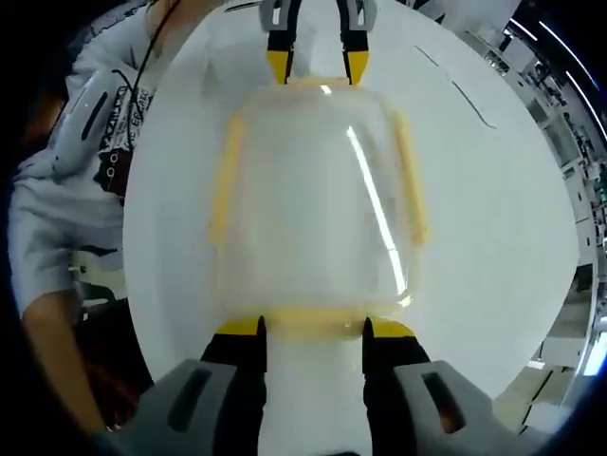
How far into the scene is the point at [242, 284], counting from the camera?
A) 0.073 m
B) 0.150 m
B) 0.150 m
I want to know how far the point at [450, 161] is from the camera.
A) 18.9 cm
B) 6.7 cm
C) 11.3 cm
A) 18.9 cm
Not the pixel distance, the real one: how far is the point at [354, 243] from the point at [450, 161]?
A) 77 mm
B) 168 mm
B) 168 mm
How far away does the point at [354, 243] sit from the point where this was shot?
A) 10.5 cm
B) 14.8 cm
B) 14.8 cm
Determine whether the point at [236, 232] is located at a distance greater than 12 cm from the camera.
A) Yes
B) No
A) Yes
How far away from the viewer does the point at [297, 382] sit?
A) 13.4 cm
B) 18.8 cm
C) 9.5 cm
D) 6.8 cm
A) 13.4 cm
